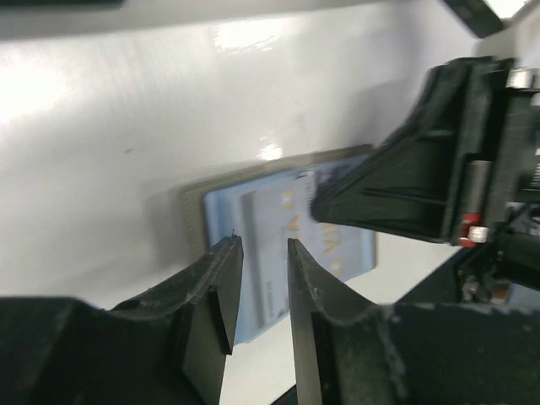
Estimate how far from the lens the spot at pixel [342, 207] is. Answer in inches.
8 in
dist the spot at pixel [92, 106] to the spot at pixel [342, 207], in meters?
0.15 m
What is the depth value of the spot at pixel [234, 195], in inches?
7 in
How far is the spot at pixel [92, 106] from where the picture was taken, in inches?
6 in
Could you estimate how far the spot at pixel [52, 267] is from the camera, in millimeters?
155 mm
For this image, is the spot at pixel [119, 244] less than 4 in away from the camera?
No
